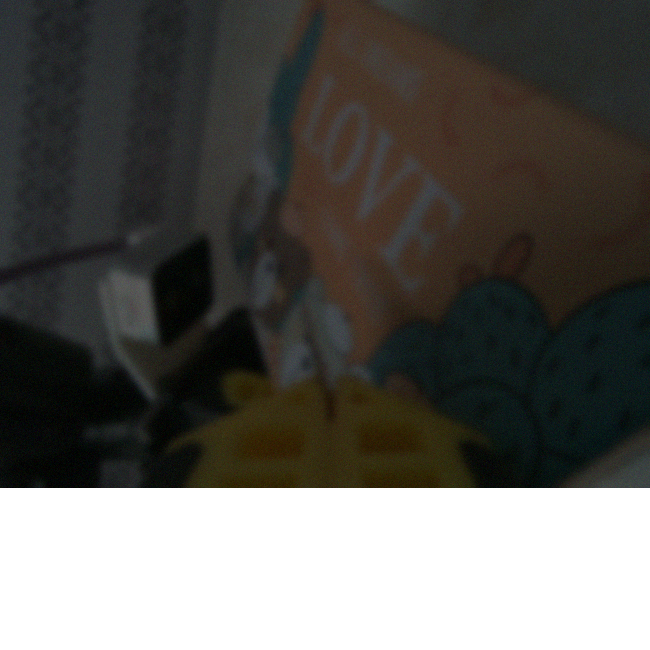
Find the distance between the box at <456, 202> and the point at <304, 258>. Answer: about 0.068 metres
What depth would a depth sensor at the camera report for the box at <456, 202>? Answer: about 0.082 metres
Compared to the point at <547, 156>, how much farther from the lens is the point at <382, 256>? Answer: about 0.034 metres
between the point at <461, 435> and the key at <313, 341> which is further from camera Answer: the key at <313, 341>
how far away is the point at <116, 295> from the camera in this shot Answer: about 0.165 metres
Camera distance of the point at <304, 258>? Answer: about 0.140 metres
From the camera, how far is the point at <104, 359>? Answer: about 0.659 metres
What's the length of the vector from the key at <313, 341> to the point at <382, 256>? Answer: about 0.038 metres
